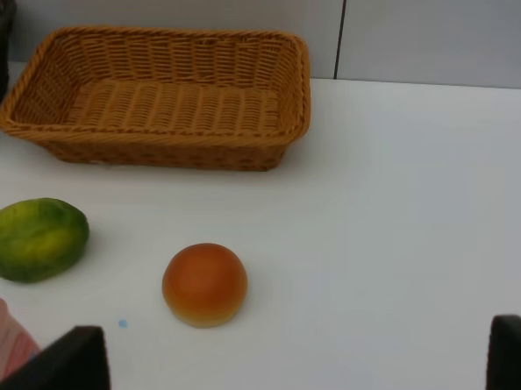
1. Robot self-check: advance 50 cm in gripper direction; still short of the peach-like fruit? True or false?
false
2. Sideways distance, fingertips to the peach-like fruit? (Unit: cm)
left by 5.8
